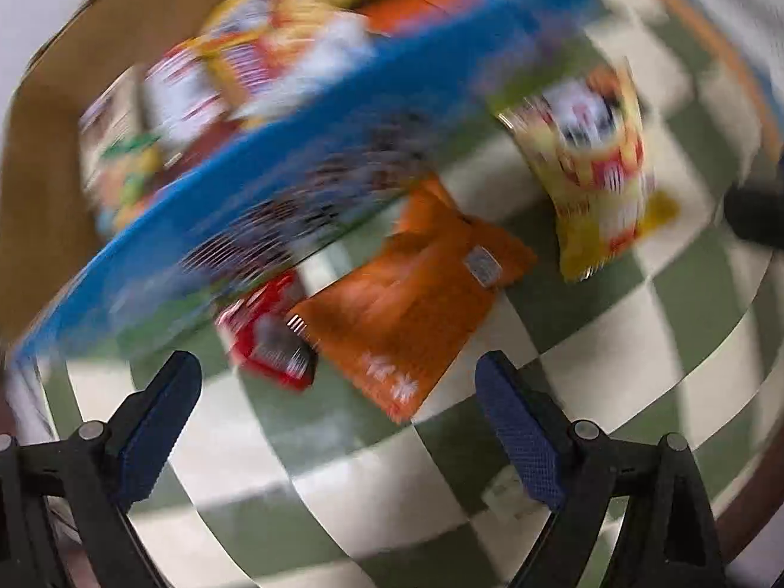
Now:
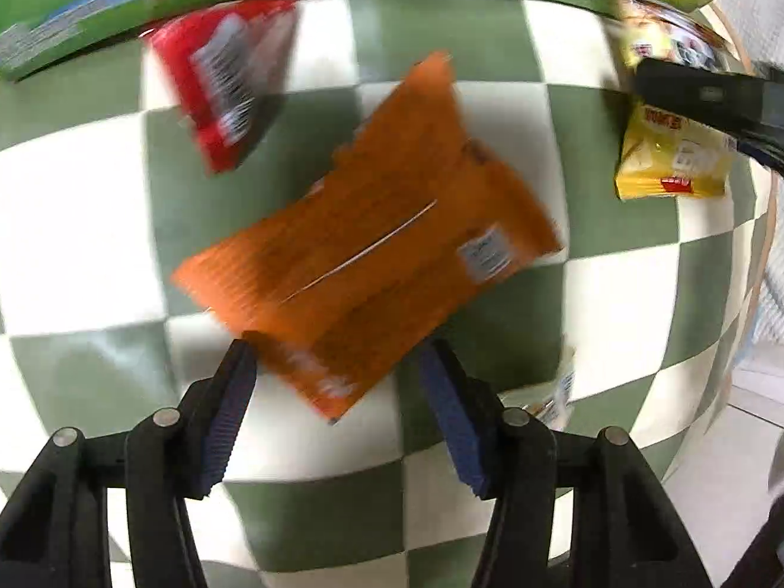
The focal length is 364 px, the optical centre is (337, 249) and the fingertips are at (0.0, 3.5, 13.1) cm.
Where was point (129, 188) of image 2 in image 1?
[246, 416]
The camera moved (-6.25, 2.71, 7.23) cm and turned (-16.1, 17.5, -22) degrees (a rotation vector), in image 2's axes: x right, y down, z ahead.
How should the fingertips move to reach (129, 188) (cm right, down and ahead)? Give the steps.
Match in image 1: (246, 416)
Lens distortion: too large to triangulate
Depth ~ 11.2 cm
Right of the camera ~ -7.3 cm
Down from the camera ~ -2.1 cm
Offset = (right, down, depth) - fingertips = (-7.3, -2.1, 11.2) - (0.0, 3.5, 13.1) = (-7.3, -5.6, -1.9) cm
Between the fingers? no
